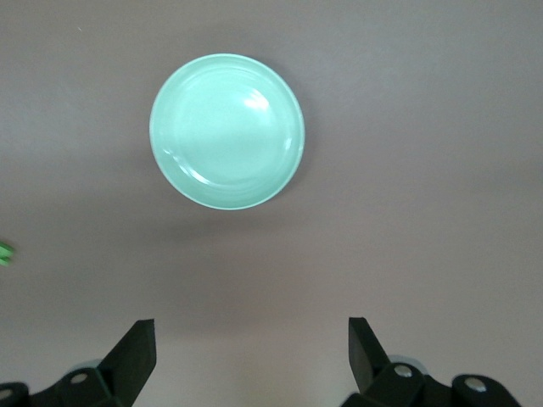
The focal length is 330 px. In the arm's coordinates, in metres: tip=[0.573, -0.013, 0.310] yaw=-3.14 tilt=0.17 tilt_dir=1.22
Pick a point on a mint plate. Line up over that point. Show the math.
Mint plate: pixel (226, 132)
Going straight down, the gripper lands at: (275, 191)
Offset right in the picture ≈ -0.065 m
Offset up in the picture ≈ 0.077 m
Picture right, in the arm's axes = (cos(yaw), sin(yaw)) = (cos(-3.14), sin(-3.14)) = (-1.000, -0.002)
Picture up, in the arm's axes = (-sin(yaw), cos(yaw)) = (0.002, -1.000)
Move = offset right · picture right + offset up · picture up = -0.065 · (-1.000, -0.002) + 0.077 · (0.002, -1.000) = (0.065, -0.077) m
New position = tip + move = (0.573, -0.013) + (0.065, -0.077) = (0.638, -0.090) m
Length of the move = √(0.065² + (-0.077)²) = 0.101 m
Lined up before moving (within 0.02 m)? 0.101 ≥ 0.02, so no
